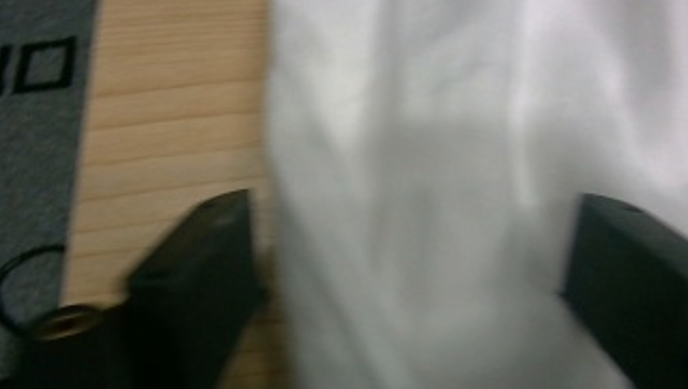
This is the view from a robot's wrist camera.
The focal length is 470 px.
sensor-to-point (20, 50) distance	37 inches.
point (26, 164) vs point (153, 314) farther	Point (26, 164).
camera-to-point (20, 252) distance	31 inches.
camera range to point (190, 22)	6 inches.
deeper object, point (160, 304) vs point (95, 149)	Point (95, 149).
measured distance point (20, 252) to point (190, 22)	31 inches.
